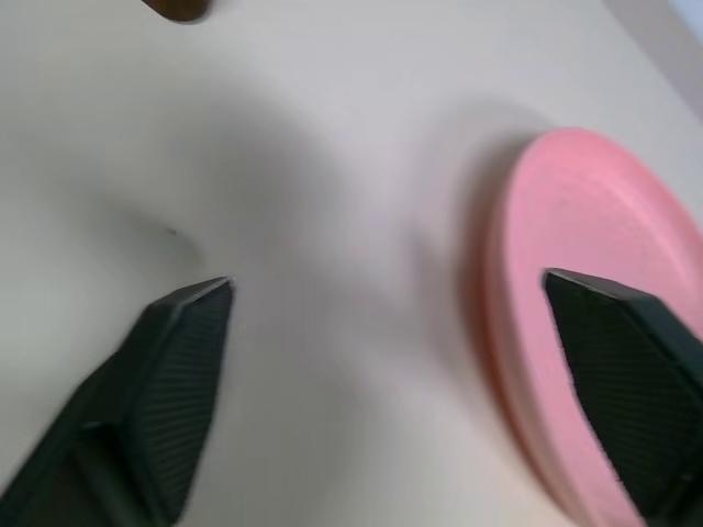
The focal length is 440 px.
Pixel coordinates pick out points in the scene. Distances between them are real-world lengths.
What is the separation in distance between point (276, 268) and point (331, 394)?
0.038 meters

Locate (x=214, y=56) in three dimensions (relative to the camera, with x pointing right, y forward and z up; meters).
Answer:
(-0.041, 0.137, 0.065)

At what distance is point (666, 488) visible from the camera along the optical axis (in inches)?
2.51

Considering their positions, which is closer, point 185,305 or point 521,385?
point 185,305

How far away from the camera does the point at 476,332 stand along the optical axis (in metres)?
0.159

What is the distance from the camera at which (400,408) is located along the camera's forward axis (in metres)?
0.131

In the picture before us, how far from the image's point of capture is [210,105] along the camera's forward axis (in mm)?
130

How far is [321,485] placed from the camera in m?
0.106

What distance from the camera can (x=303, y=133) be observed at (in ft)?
0.483

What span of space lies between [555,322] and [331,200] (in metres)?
0.078

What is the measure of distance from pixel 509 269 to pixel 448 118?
8.0 centimetres

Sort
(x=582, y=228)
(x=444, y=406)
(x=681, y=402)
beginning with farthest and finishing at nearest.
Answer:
(x=582, y=228) → (x=444, y=406) → (x=681, y=402)

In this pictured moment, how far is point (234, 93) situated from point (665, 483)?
140 mm

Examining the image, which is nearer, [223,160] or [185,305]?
[185,305]

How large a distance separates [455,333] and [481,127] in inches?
4.23

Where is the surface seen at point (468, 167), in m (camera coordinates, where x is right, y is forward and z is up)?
(0.054, 0.190, 0.042)

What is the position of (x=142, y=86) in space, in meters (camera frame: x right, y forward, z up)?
(-0.056, 0.120, 0.049)

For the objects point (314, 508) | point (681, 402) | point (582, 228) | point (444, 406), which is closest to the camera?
point (681, 402)

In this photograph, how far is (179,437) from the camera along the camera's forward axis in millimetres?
69

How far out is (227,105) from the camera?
134 millimetres

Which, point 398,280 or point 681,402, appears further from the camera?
point 398,280

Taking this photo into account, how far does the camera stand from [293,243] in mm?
130

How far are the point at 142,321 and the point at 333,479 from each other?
6.6 centimetres
